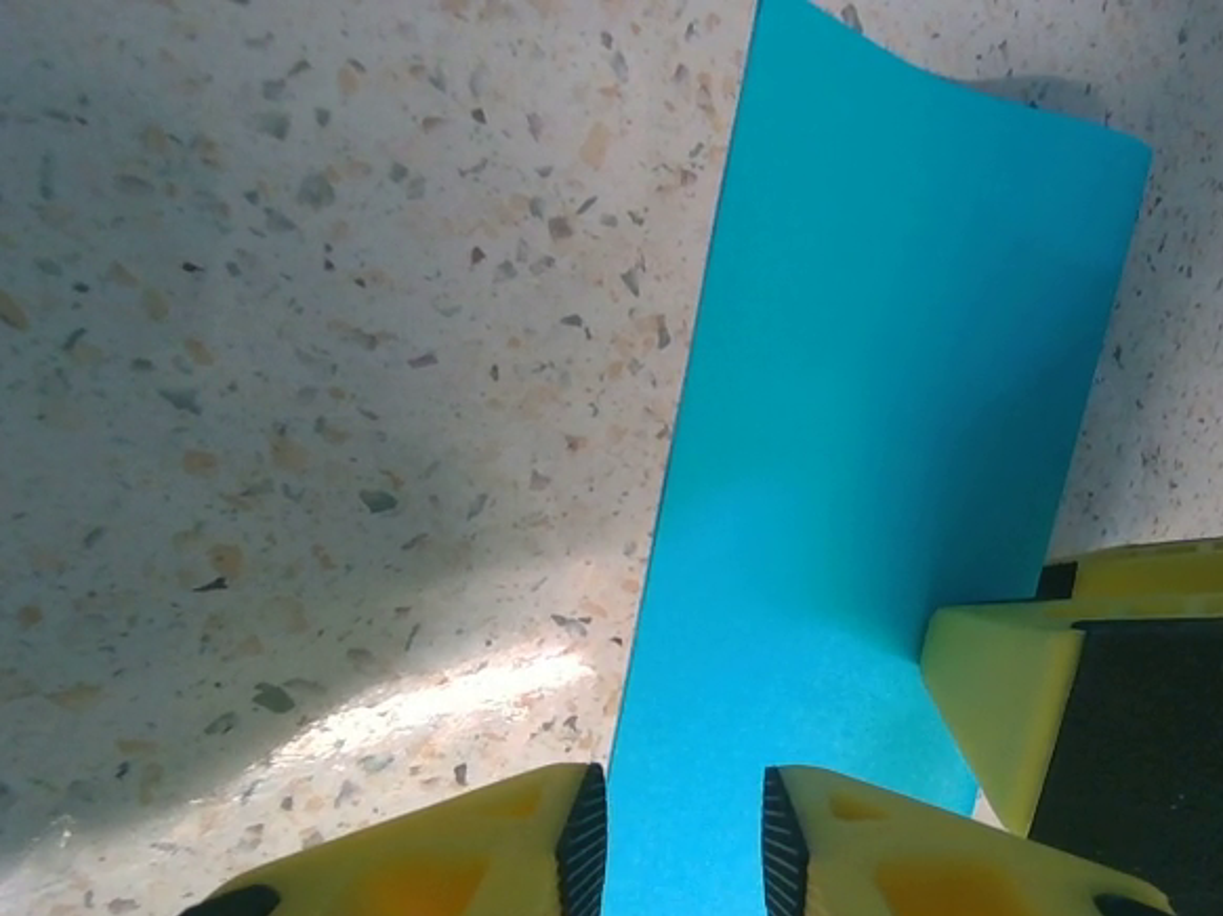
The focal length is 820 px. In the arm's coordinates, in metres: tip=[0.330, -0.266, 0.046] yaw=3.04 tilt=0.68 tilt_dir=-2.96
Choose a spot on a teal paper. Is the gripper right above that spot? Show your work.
Teal paper: pixel (921, 232)
Where the gripper would land: (539, 684)
Error right in the image ≈ 0.074 m
Error up in the image ≈ 0.064 m
Image right, in the arm's axes = (cos(yaw), sin(yaw)) = (cos(3.04), sin(3.04)) = (-0.995, 0.101)
Image up, in the arm's axes = (-sin(yaw), cos(yaw)) = (-0.101, -0.995)
Move = error right × image right + error up × image up = 0.074 × (-0.995, 0.101) + 0.064 × (-0.101, -0.995) = (-0.080, -0.056) m
Goal = tip + move = (0.330, -0.266) + (-0.080, -0.056) = (0.250, -0.322) m
Distance to move = √((-0.080)² + (-0.056)²) = 0.098 m
Lined up (within 0.02 m)? 0.098 ≥ 0.02, so no
